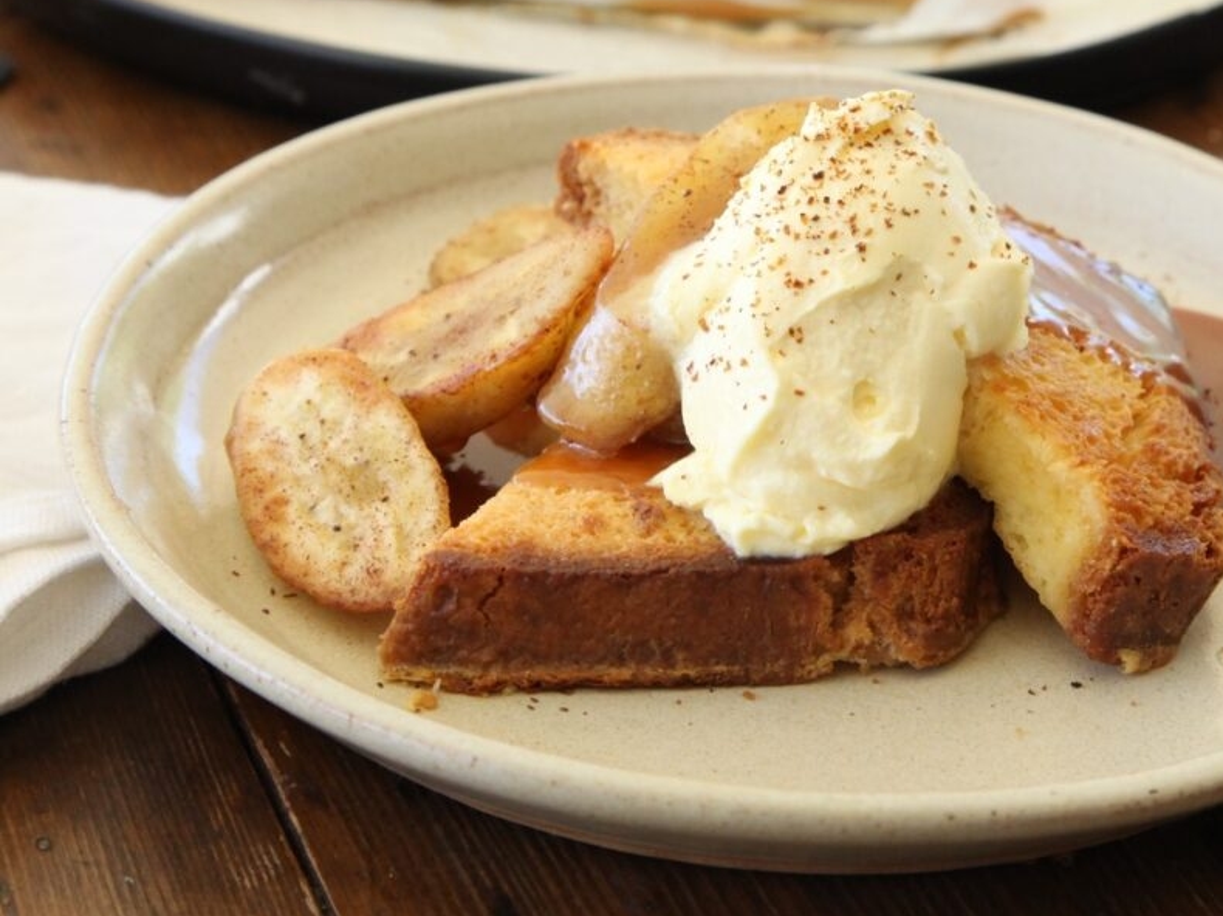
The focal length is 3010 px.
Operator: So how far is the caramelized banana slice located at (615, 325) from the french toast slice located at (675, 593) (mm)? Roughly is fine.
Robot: about 48 millimeters
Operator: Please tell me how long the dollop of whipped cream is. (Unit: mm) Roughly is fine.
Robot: about 72 millimeters
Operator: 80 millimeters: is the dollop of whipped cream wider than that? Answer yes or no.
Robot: no
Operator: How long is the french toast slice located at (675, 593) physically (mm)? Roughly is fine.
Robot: about 88 millimeters
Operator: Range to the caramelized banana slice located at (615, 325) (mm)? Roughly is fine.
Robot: about 468 millimeters
